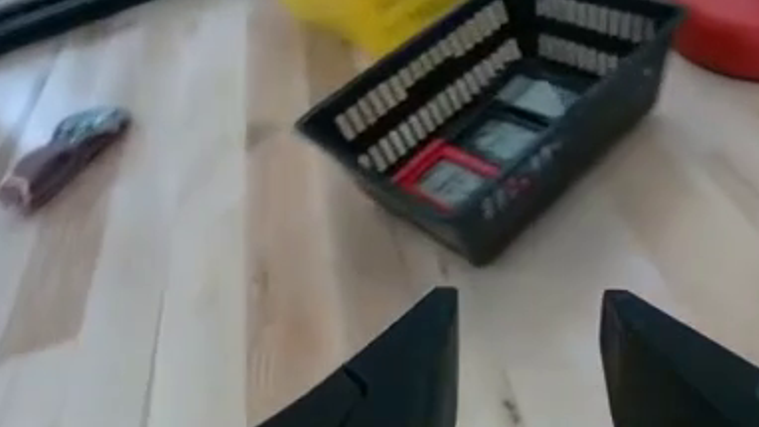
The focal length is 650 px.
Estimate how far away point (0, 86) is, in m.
0.554
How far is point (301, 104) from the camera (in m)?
0.415
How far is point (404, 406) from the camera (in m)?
0.066
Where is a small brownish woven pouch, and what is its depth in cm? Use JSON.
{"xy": [62, 151], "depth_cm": 41.1}
